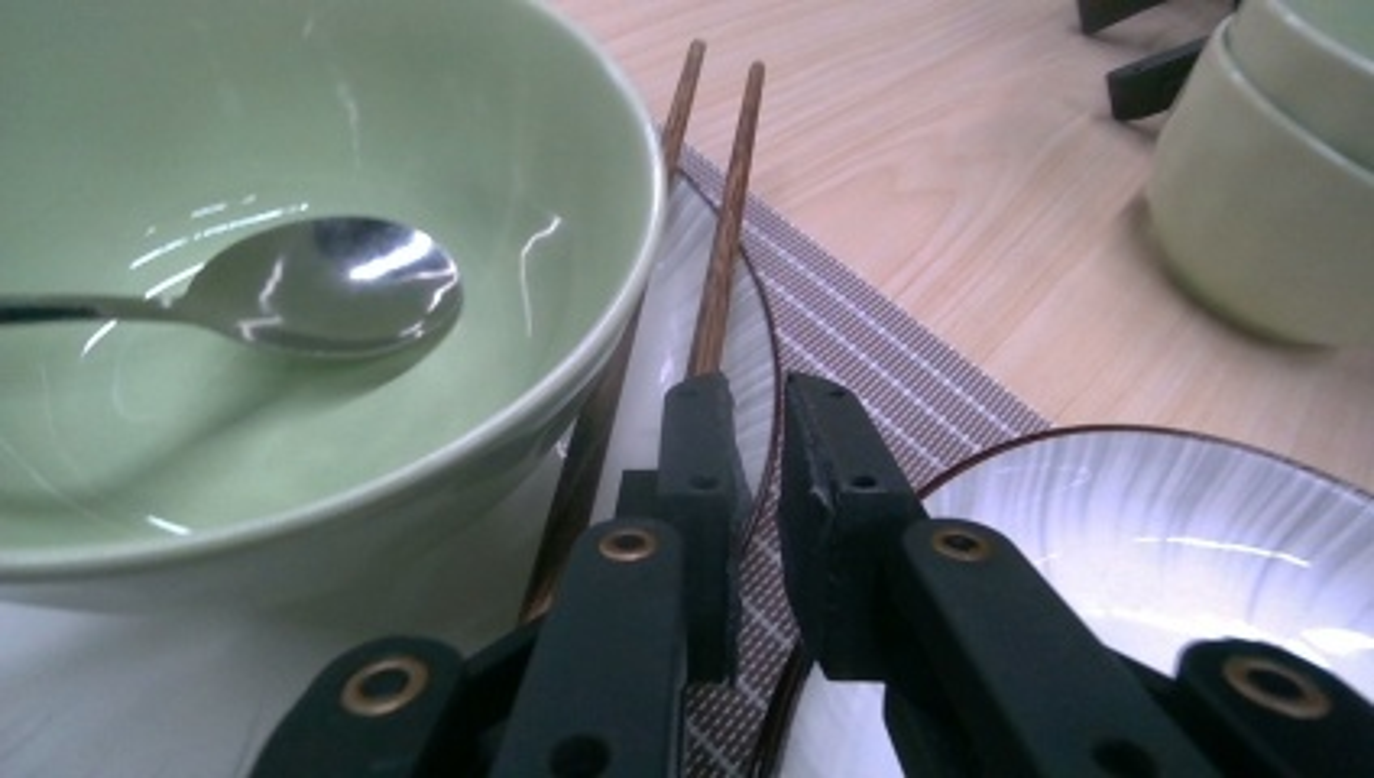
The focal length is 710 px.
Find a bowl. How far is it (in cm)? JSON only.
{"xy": [1255, 196], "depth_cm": 19.8}
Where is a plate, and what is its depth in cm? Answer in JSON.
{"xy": [144, 695], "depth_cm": 11.7}
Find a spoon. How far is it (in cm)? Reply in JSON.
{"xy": [332, 286], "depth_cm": 13.8}
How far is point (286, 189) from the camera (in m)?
0.15
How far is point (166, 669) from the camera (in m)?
0.12
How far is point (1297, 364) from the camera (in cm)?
23.2
